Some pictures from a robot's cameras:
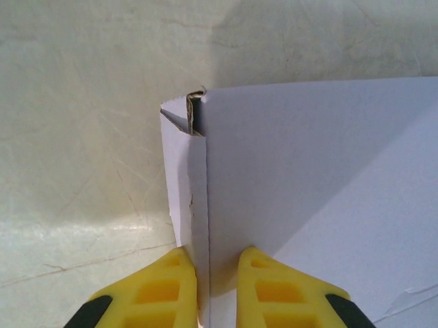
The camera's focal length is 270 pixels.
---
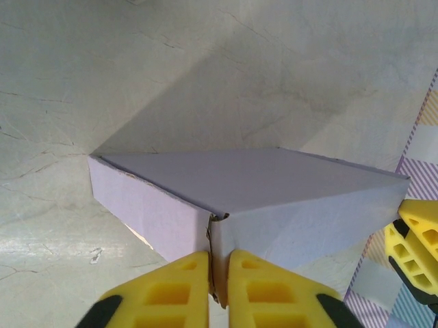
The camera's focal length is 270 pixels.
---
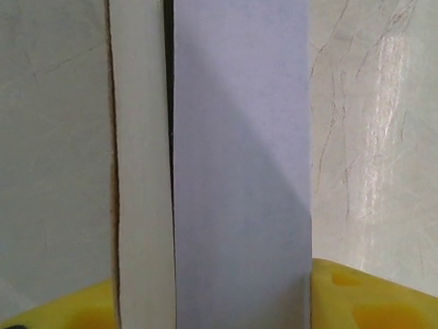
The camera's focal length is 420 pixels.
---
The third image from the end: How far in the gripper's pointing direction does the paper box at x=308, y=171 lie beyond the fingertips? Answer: Approx. 1.4 centimeters.
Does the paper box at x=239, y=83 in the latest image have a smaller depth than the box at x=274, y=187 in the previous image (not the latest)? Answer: Yes.
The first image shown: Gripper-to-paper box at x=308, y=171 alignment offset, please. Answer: 3.1 centimeters to the right, then 3.0 centimeters up.
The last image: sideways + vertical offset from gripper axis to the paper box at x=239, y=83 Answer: 0.1 centimeters to the left, then 4.6 centimeters up.
